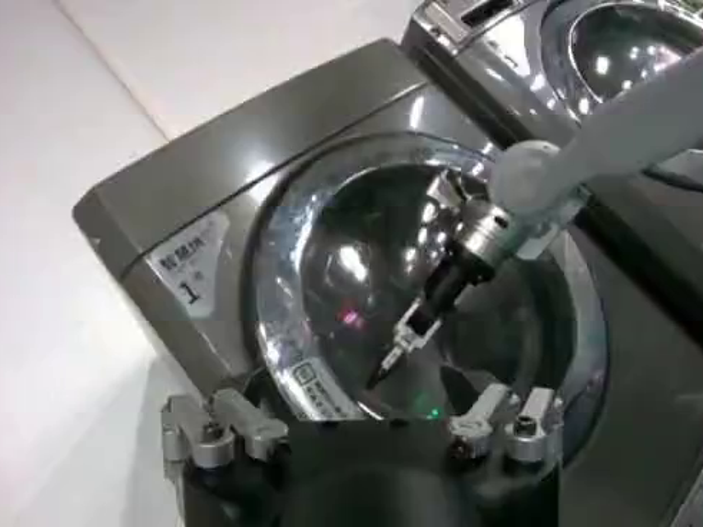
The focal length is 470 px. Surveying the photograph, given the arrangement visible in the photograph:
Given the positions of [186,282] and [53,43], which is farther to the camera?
[53,43]

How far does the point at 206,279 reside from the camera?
26.83 inches

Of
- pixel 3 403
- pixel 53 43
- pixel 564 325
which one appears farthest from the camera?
pixel 53 43

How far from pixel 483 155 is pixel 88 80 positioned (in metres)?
1.79

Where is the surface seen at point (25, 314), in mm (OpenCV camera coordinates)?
(-1052, 164, 1475)

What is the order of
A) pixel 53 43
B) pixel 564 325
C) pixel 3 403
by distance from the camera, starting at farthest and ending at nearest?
pixel 53 43 → pixel 3 403 → pixel 564 325

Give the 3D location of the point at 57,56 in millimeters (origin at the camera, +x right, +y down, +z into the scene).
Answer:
(-1231, -866, 1936)

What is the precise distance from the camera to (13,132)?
68.94 inches

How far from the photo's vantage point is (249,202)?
2.454ft

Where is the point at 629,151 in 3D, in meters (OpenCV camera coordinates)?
(0.279, -0.113, 0.484)

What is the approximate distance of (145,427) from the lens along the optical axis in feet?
4.55

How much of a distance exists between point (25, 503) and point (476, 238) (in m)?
1.43

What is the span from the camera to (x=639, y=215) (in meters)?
0.86

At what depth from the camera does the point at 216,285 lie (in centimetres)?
68.2

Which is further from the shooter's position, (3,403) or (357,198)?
(3,403)

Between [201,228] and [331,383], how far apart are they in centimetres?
30.6

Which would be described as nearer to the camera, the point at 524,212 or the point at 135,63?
the point at 524,212

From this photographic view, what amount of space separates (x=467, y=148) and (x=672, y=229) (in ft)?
1.31

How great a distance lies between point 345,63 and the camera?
92.4 centimetres

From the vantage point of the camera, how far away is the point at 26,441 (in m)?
1.32

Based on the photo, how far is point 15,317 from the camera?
1.47m

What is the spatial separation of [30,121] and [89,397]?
3.692 ft

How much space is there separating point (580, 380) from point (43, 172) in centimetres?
185.6
